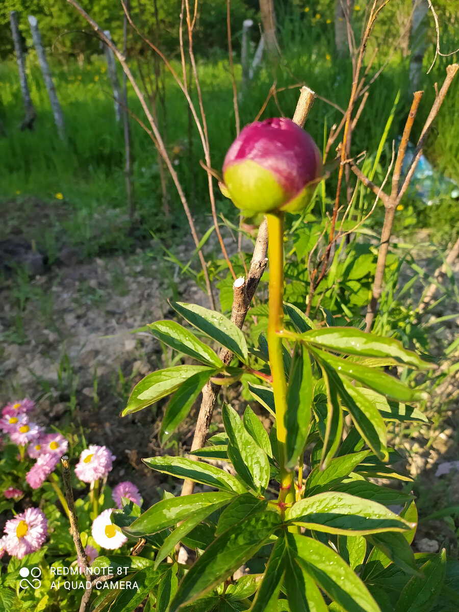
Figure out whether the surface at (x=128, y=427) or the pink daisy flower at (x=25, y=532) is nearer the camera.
The pink daisy flower at (x=25, y=532)
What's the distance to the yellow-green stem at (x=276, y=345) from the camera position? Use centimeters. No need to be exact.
26 cm
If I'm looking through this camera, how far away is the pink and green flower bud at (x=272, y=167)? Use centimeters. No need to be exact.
22 cm
